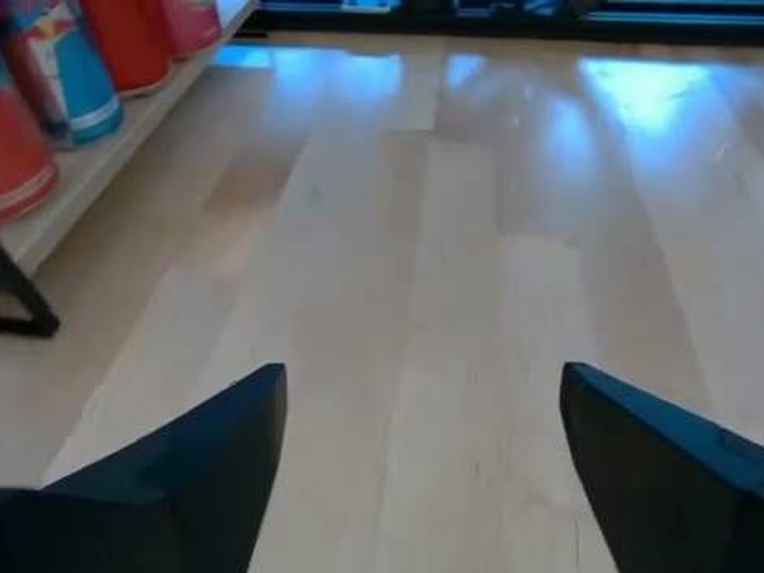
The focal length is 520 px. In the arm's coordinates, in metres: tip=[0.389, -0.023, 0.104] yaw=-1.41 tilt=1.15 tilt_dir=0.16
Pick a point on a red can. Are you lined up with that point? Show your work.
Red can: at (127, 32)
Spot straight below the gripper: (399, 570)
Offset right in the picture ~ -0.157 m
Offset up in the picture ~ 0.271 m
Picture right, in the arm's axes = (cos(yaw), sin(yaw)) = (cos(-1.41), sin(-1.41)) = (0.160, -0.987)
Picture up, in the arm's axes = (-sin(yaw), cos(yaw)) = (0.987, 0.160)
Move = offset right * picture right + offset up * picture up = -0.157 * (0.160, -0.987) + 0.271 * (0.987, 0.160) = (0.242, 0.198) m
Target = tip + move = (0.389, -0.023) + (0.242, 0.198) = (0.631, 0.175) m
Length of the move = sqrt(0.242**2 + 0.198**2) = 0.313 m
Lined up (within 0.02 m)? 0.313 >= 0.02, so no
